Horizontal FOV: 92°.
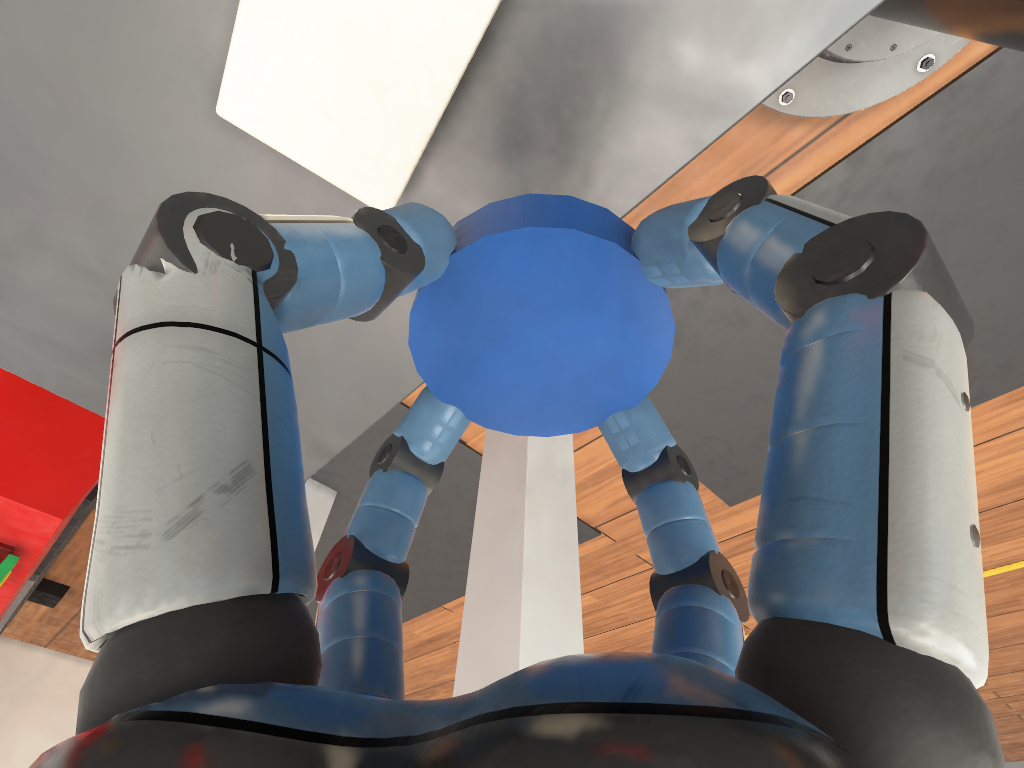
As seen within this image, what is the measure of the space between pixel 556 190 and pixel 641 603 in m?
2.42

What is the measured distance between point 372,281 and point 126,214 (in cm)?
20.3

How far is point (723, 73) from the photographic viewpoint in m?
0.17

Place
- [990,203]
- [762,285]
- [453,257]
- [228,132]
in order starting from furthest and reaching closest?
[990,203], [228,132], [453,257], [762,285]

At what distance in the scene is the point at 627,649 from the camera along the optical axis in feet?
8.69

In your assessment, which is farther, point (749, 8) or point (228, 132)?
point (228, 132)

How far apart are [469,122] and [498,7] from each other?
36 mm

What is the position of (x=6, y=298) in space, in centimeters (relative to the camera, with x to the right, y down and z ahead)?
(-25.7, -4.4, 25.2)

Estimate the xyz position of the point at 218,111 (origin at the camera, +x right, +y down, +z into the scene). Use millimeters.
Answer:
(-99, -92, 168)

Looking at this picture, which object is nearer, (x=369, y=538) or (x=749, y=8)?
(x=369, y=538)

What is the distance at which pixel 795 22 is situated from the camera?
161 mm

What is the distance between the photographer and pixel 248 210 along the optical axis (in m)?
0.07

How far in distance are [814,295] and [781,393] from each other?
1.4 centimetres

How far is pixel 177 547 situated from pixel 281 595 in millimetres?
11

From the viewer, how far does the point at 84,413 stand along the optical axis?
43.48 inches

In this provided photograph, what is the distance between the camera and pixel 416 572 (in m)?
2.17

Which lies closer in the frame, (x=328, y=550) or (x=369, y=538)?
(x=369, y=538)

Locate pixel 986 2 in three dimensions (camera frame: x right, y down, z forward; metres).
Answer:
(0.448, -0.360, 0.468)

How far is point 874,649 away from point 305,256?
0.08 metres

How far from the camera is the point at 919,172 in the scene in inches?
38.28

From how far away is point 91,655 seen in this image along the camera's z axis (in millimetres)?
3162

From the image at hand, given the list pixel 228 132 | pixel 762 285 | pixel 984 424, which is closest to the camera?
pixel 762 285

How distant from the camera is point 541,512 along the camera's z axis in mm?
754
